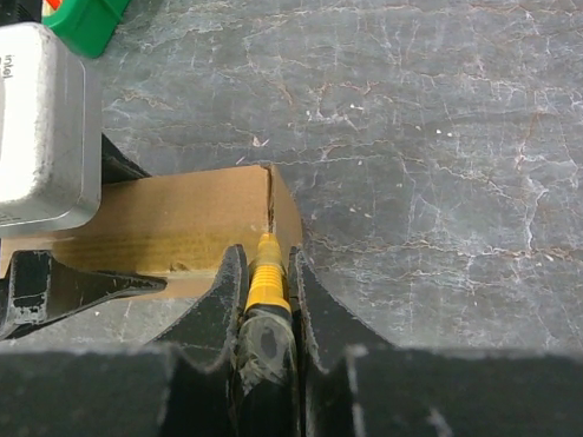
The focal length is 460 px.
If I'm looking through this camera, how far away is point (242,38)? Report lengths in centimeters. About 35.2 cm
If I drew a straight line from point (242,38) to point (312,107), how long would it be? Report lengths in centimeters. About 8.4 cm
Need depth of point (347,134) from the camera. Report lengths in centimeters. About 31.8 cm
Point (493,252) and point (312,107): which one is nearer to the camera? Point (493,252)
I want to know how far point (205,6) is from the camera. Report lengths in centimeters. About 36.6 cm
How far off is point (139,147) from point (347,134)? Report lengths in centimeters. About 15.7 cm
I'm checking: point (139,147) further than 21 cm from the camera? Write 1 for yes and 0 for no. 1
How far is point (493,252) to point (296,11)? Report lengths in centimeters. About 22.6 cm
